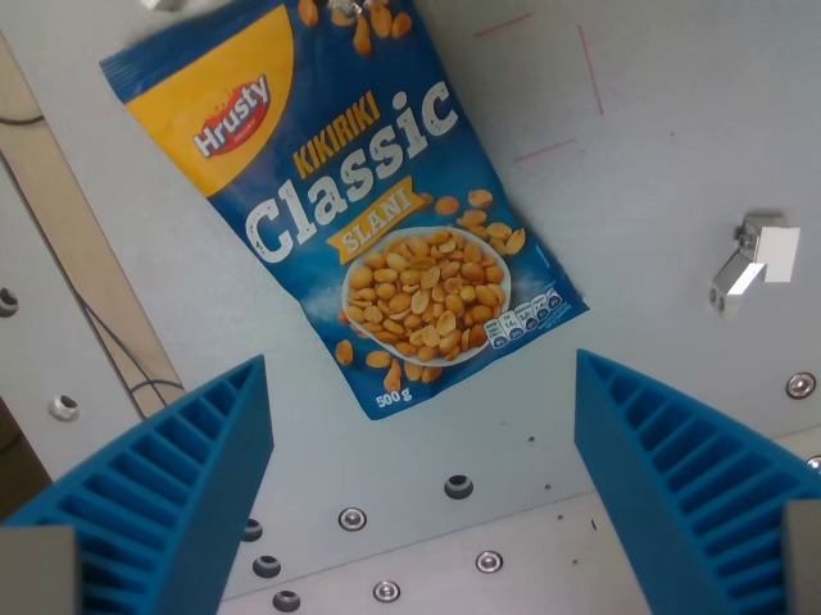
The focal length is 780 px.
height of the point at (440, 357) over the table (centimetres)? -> 2.2 cm
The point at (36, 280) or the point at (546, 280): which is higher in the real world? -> The point at (546, 280)
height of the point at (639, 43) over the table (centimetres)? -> 0.0 cm
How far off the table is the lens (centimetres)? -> 40.8 cm
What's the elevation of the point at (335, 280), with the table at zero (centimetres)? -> 2.7 cm
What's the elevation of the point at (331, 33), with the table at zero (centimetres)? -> 3.2 cm
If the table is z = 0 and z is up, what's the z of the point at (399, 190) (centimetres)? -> 3.1 cm
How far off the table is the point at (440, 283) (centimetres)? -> 2.8 cm
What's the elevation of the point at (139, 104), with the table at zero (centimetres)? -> 2.7 cm
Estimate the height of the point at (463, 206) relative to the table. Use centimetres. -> 3.0 cm
